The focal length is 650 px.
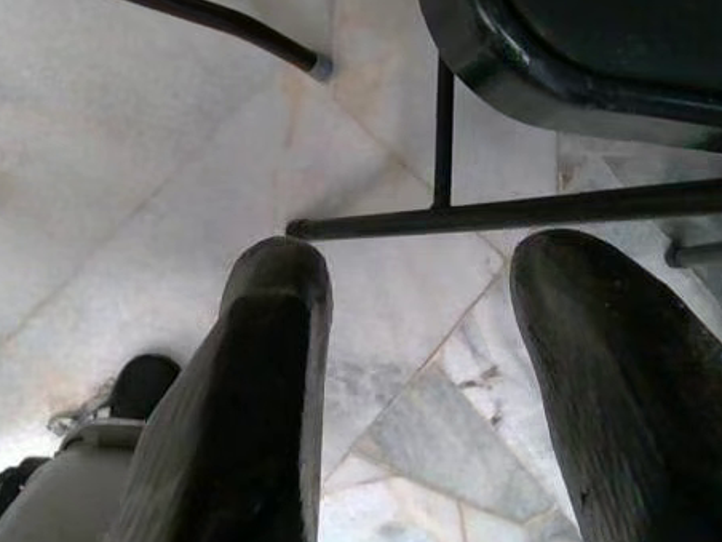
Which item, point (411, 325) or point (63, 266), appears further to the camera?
point (411, 325)

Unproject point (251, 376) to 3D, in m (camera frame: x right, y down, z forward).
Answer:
(-0.011, 0.011, 0.065)

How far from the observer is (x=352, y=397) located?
66.5 centimetres

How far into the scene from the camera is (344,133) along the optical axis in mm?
662

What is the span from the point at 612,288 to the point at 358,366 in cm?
59.5

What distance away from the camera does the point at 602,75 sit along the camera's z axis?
268 millimetres

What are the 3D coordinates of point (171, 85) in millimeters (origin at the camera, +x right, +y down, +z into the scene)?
(-187, -184, 621)

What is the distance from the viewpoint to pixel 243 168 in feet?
2.09

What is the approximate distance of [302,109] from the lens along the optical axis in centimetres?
65.2

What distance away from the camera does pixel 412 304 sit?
68.2 cm

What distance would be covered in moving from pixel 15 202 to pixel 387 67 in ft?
1.29

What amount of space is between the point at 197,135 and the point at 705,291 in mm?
601

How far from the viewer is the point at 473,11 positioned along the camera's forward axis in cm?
25.7

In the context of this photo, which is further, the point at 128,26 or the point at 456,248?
the point at 456,248

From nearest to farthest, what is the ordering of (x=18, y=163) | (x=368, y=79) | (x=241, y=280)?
1. (x=241, y=280)
2. (x=18, y=163)
3. (x=368, y=79)

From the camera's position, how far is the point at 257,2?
0.64m

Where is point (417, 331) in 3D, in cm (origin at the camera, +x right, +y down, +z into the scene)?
(5.9, 6.2, 68.3)

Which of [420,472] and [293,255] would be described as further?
[420,472]

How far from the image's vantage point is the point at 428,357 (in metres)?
0.69

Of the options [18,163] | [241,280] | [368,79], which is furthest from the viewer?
[368,79]

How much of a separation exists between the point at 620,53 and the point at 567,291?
221mm

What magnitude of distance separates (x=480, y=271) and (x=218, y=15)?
0.37 m

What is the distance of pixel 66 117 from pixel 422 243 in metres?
0.38
